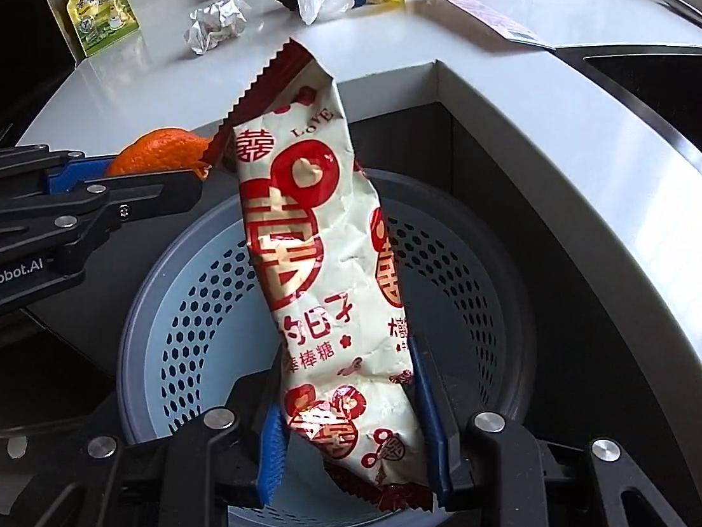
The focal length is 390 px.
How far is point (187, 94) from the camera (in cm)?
29.1
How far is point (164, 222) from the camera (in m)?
0.302
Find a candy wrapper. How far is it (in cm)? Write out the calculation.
Location: (328, 270)
Endpoints: (265, 297), (394, 268)
Size in pixels = √((394 - 265)² + (297 - 268)²) = 132 px
True size ≈ 3.1 cm
Depth = focal length × true size / size in pixels = 390 × 3.1 / 132 = 9.2 cm
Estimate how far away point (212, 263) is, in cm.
30.6
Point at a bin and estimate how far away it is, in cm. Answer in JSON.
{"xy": [172, 306], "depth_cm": 27.6}
